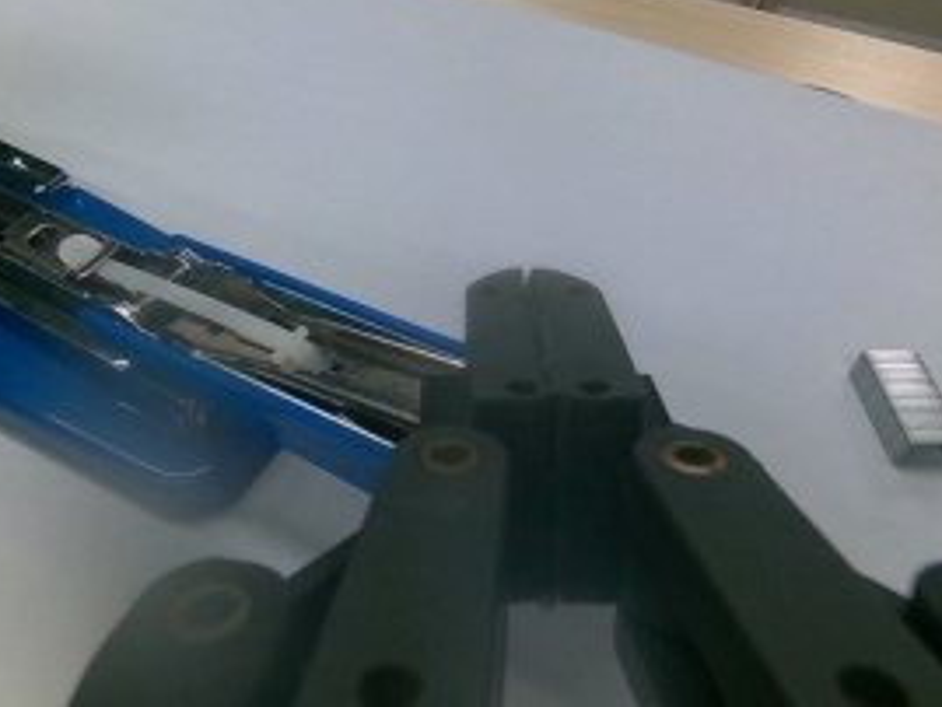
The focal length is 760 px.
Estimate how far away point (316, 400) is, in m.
0.122
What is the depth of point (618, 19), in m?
0.338
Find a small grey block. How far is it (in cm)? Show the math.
Location: (912, 418)
Edges: (873, 351), (938, 464)
Size in the image = √((938 − 873)² + (464 − 351)²) = 130 px
Physical size ≈ 2.6 cm
Depth = focal length × physical size / size in the image = 760 × 2.6 / 130 = 15.2 cm
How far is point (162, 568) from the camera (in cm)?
13.3
